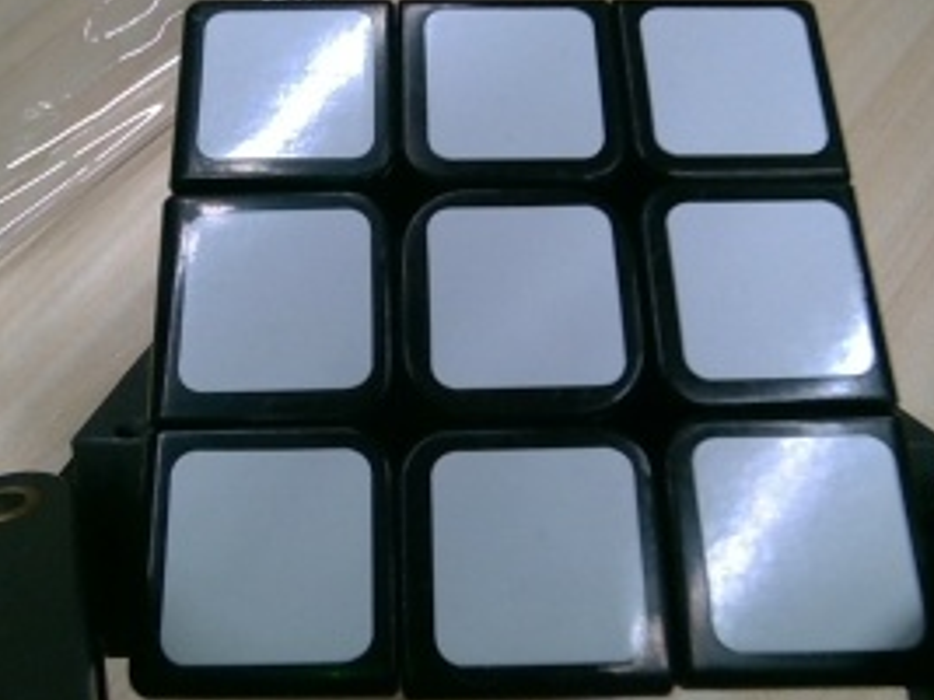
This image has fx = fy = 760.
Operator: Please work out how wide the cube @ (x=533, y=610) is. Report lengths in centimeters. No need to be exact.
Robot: 2 centimeters
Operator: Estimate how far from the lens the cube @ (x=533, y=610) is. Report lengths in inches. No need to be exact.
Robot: 2 inches
